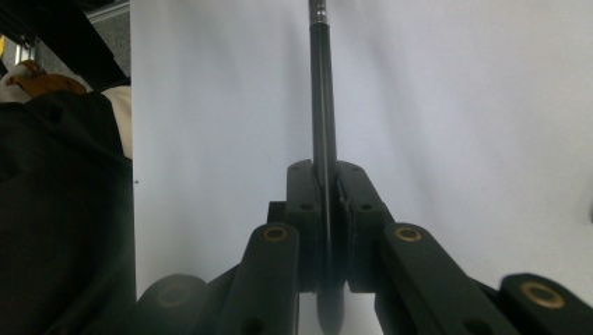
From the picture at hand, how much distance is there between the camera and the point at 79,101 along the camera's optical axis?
11.11 inches

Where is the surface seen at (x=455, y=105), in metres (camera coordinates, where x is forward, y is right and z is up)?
(0.161, 0.085, 0.033)

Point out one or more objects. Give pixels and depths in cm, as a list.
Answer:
- black shaft (322, 105): 13.1 cm

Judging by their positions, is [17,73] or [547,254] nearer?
[547,254]

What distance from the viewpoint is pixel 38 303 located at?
0.18 m

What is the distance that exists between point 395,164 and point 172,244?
12.4 centimetres

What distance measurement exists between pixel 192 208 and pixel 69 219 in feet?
0.36

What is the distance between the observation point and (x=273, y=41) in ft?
0.63

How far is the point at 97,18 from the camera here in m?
1.12

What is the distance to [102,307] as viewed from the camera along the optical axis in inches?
7.86

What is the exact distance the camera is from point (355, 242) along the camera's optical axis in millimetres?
77

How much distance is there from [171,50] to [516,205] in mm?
218

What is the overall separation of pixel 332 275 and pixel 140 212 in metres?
0.12

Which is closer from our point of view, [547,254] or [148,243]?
[547,254]

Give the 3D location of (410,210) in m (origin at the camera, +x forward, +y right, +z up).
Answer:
(0.148, 0.056, -0.021)

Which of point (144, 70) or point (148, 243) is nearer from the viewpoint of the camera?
point (148, 243)

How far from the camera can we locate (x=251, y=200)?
0.16m

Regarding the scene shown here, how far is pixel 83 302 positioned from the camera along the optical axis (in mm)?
193
